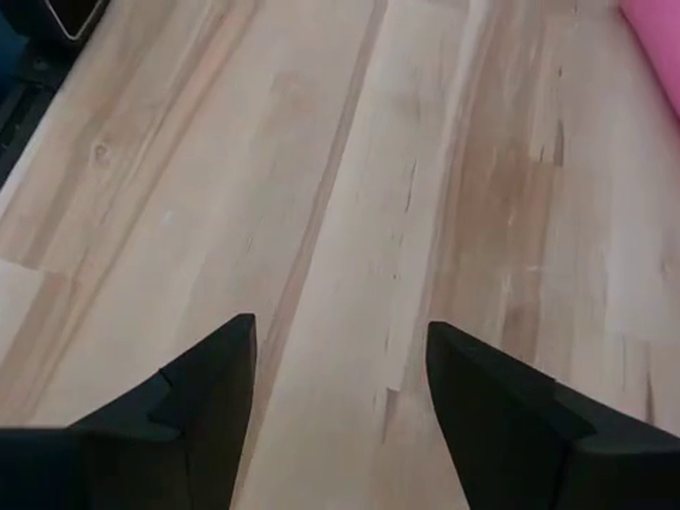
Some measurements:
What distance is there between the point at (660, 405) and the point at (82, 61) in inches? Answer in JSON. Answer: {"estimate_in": 11.9}
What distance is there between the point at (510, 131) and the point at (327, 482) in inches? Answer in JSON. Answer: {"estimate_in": 7.2}
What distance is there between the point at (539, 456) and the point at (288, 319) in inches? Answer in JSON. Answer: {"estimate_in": 5.1}
